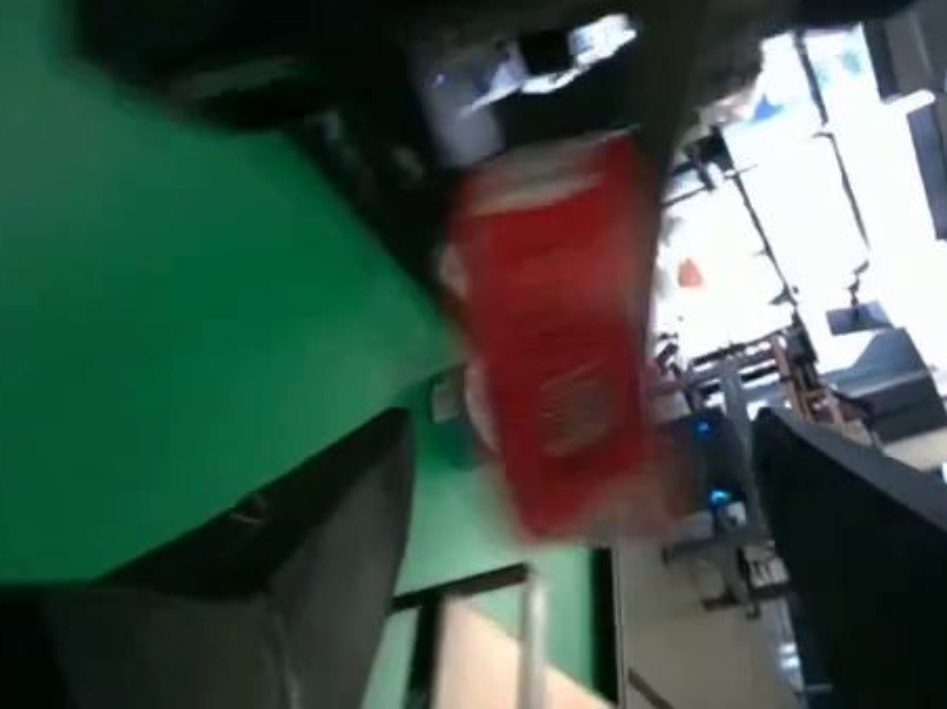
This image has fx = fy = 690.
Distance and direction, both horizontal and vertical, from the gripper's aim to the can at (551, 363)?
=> 0.3 inches to the left, 0.4 inches up
